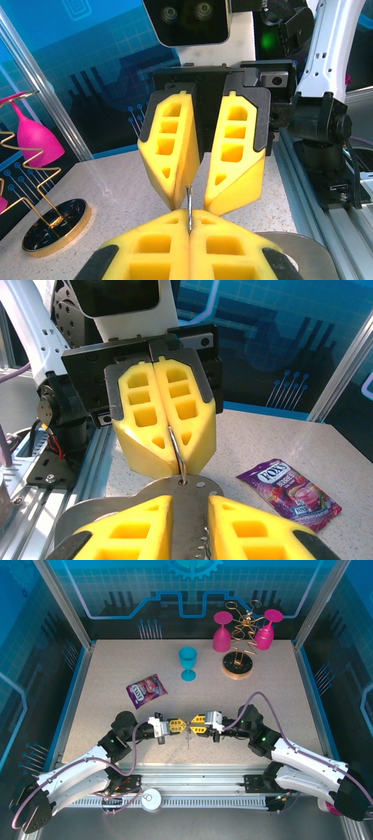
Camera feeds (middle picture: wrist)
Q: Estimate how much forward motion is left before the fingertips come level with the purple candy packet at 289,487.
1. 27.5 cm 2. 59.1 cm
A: 1
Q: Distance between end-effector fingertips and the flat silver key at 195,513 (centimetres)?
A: 0.7 cm.
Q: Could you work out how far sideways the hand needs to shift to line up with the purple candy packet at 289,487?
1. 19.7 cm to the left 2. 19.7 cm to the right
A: 2
